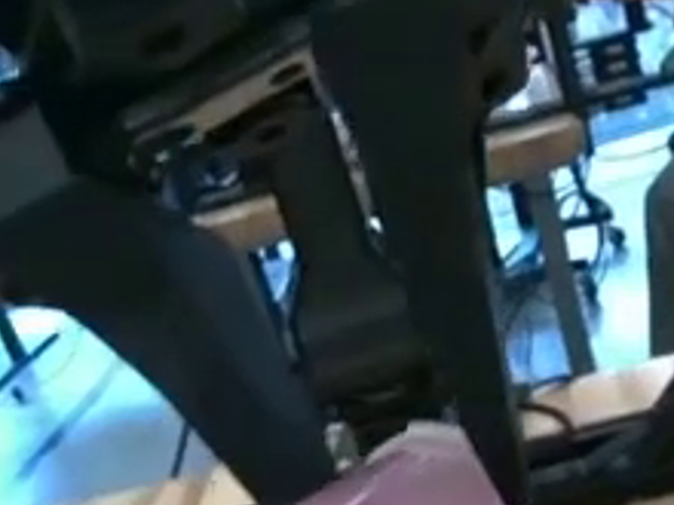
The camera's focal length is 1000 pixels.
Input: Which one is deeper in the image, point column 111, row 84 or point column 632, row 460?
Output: Point column 632, row 460, it's more distant.
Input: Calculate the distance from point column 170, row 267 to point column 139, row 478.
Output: That's roughly 2792 millimeters.
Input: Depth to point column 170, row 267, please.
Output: Point column 170, row 267 sits about 149 millimeters away.
